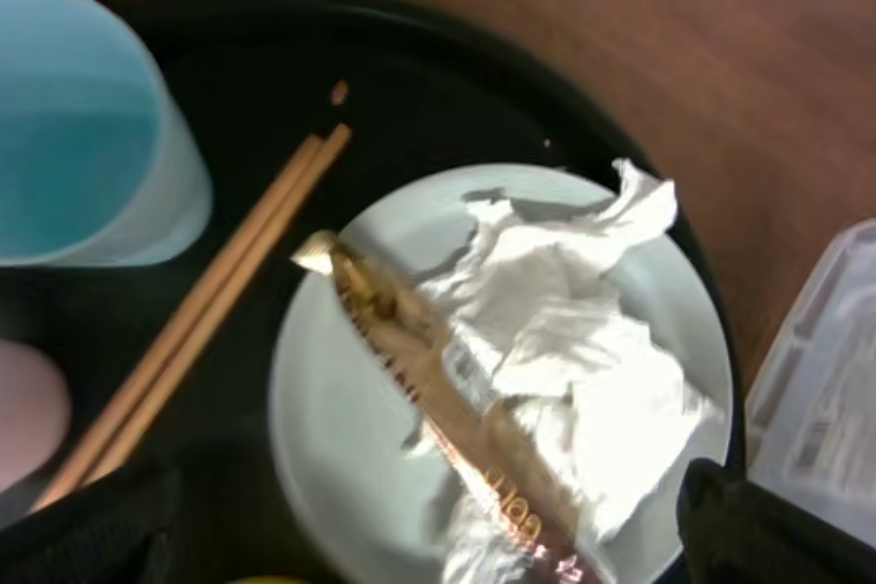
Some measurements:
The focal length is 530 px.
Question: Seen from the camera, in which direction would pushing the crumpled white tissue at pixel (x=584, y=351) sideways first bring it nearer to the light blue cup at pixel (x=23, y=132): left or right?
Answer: left

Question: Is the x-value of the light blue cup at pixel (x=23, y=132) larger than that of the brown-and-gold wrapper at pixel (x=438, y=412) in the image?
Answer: no

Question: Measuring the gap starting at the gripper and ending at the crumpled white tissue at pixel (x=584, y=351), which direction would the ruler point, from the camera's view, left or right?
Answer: right

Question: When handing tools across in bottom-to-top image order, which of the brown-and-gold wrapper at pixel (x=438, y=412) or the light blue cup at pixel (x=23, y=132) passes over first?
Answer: the brown-and-gold wrapper

